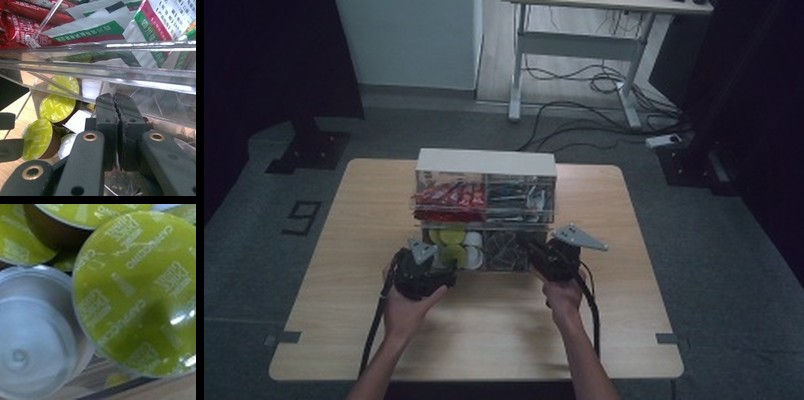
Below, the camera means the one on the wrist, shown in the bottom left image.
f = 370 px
> Please give distance of the green-lidded pod at (x=151, y=294) from the pale pod at (x=28, y=334).
A: 1.2 centimetres B: 2.7 centimetres C: 4.1 centimetres D: 1.8 centimetres
C
> the depth at the green-lidded pod at (x=151, y=294)?
A: 11.4 centimetres B: 18.5 centimetres
A
> From where this photo was taken, how far away is the pale pod at (x=28, y=334)?
A: 5.8 centimetres B: 11.8 centimetres C: 23.9 centimetres D: 2.9 centimetres
B
> How far apart are point (x=32, y=232) and point (x=66, y=311) in real space, point to point?
A: 2.3 centimetres B: 3.7 centimetres
B
> Point (x=119, y=304) is how far from the camera?
A: 22.3 centimetres B: 11.1 centimetres
B
